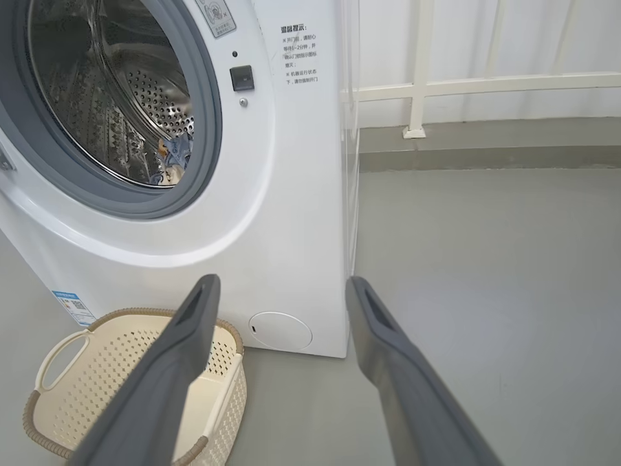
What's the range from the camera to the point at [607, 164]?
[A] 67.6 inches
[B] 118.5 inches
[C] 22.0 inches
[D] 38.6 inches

D

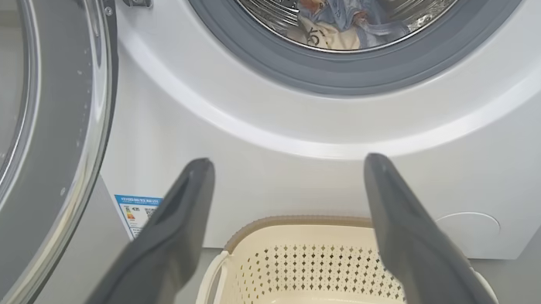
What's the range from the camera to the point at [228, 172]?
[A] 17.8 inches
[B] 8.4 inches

A

